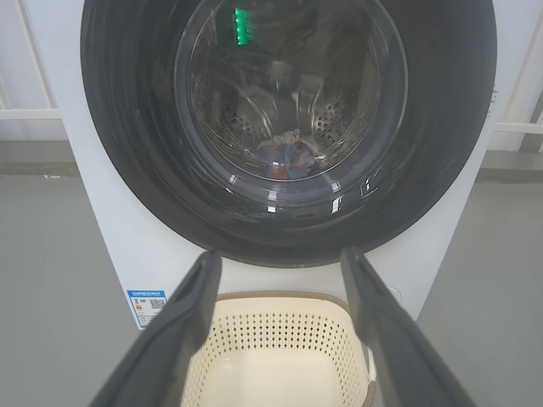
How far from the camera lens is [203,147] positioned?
42.5 centimetres

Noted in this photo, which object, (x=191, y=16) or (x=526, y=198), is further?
(x=526, y=198)

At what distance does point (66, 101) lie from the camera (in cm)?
37.3

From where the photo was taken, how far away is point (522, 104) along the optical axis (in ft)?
4.092

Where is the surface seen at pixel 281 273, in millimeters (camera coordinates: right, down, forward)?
(18, 123, 525)

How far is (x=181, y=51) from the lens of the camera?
35.7 centimetres

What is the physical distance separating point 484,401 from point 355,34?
618 millimetres

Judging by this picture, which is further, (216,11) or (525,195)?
(525,195)

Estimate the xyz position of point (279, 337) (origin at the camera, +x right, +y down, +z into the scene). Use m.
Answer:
(0.016, 0.253, 0.563)

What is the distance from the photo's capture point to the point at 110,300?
67.6 centimetres

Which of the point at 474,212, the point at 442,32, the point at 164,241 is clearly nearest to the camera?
the point at 442,32

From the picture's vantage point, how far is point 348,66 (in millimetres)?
391

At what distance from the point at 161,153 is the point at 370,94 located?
288 millimetres

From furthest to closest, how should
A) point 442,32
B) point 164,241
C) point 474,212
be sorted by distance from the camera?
point 474,212
point 164,241
point 442,32

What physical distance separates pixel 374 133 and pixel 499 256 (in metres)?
0.699

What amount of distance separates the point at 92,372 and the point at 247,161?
0.471m

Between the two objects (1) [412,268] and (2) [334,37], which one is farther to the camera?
(1) [412,268]

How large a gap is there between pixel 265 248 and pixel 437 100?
0.988 feet

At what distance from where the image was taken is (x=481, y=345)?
0.576 m

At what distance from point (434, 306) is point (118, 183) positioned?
68.9 centimetres

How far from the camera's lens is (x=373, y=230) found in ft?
1.400

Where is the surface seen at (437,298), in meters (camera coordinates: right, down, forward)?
(0.392, 0.227, 0.687)

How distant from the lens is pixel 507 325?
0.617 meters
